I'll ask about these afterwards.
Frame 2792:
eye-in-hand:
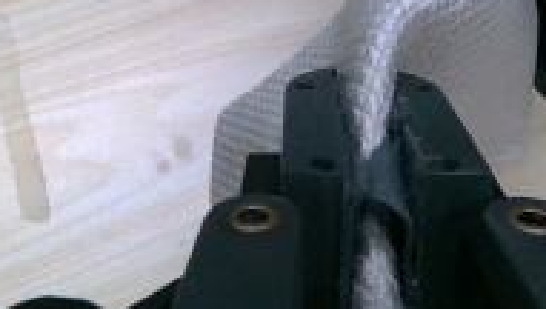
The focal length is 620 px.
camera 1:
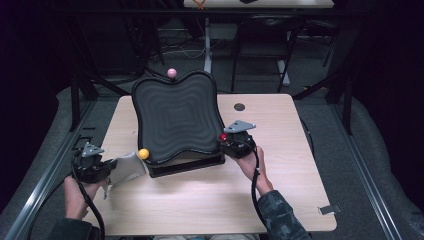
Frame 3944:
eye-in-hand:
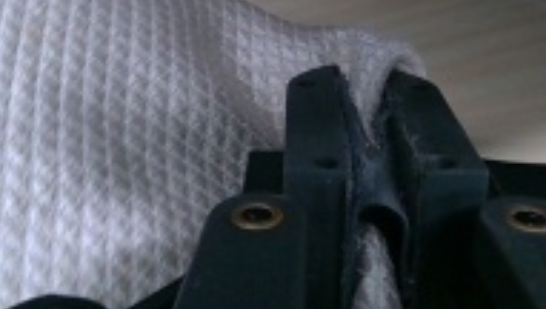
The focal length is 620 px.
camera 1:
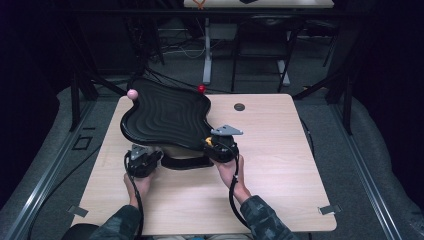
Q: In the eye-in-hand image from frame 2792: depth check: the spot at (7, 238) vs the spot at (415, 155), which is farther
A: the spot at (7, 238)
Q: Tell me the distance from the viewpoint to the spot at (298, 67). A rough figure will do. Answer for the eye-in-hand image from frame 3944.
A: 13 cm
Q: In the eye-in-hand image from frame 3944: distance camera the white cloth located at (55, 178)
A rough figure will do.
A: 11 cm
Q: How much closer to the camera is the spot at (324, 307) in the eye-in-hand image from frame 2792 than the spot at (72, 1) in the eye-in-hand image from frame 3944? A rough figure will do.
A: 5 cm
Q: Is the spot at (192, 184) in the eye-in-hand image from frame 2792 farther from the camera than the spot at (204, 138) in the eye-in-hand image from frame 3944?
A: yes
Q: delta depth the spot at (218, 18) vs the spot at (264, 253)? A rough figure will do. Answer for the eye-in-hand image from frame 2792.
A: 16 cm
